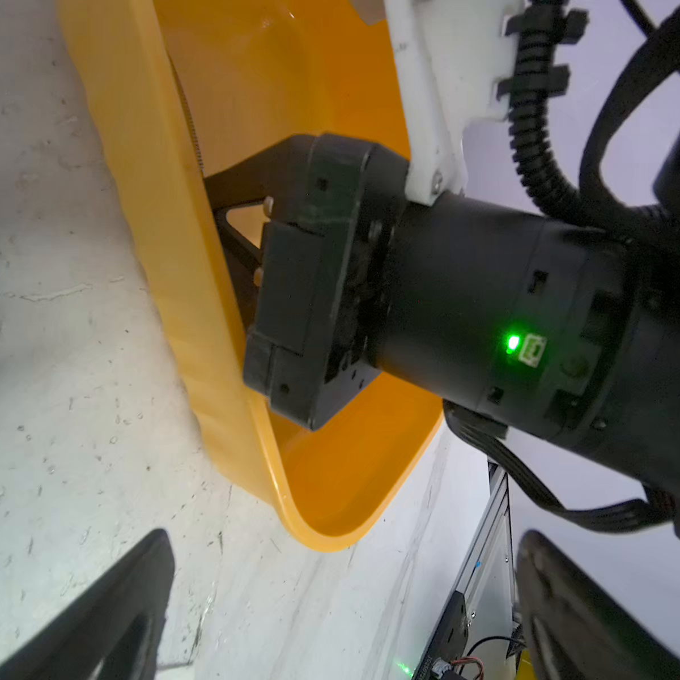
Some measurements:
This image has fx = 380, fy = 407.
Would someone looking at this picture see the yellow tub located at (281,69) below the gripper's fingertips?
nope
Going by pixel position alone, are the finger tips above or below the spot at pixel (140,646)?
above
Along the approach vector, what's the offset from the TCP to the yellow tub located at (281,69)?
18.2 centimeters
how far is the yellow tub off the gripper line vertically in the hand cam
up by 11.5 centimeters
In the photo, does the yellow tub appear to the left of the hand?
yep
